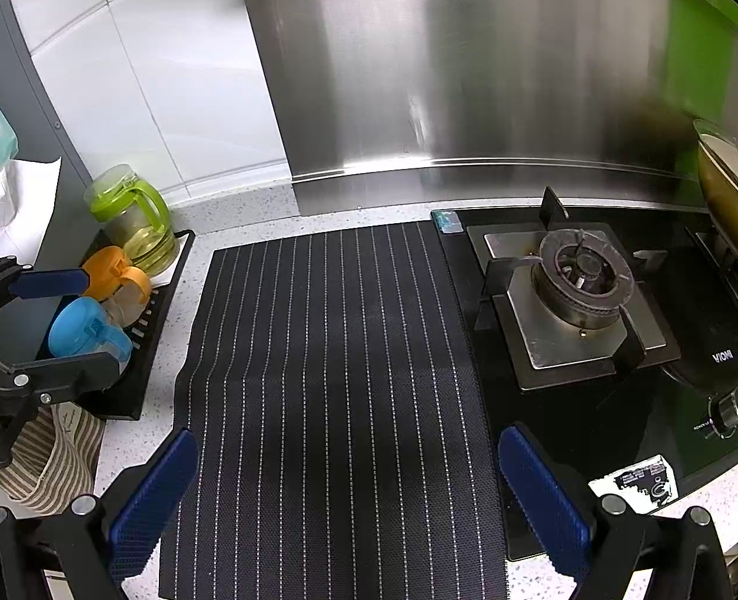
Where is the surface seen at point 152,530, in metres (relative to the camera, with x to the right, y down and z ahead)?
(-0.055, 0.058, 0.066)

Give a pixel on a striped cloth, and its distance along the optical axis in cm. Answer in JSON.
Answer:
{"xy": [58, 458], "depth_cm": 21.6}

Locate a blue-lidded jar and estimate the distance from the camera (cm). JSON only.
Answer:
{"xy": [90, 329], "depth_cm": 29.1}

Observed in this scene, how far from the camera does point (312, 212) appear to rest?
49.8cm

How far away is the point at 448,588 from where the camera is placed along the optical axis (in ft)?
0.68

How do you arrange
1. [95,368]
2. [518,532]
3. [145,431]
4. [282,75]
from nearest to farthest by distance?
[95,368] → [518,532] → [145,431] → [282,75]

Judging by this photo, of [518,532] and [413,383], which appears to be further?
[413,383]

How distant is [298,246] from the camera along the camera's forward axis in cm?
46.1

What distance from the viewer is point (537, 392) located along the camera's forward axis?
0.985ft

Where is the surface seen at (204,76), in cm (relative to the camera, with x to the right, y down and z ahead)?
(-18.6, -26.8, 33.5)

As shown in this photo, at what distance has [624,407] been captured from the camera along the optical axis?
27.5 centimetres

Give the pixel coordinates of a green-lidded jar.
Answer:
(135, 223)

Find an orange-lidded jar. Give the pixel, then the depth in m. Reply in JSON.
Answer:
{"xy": [120, 279], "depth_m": 0.354}

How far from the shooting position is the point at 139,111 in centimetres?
34.7

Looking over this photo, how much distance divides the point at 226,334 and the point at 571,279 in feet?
1.24

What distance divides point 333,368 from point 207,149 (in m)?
0.33

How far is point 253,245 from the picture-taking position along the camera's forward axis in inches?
18.58

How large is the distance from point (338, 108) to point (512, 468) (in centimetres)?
41.8

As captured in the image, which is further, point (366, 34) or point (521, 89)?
point (521, 89)

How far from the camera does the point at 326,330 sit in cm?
37.2

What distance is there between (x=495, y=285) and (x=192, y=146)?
40.8 cm

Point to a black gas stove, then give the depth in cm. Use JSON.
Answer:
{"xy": [610, 417], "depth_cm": 27.2}

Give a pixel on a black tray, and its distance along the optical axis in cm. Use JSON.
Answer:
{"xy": [146, 357], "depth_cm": 36.8}
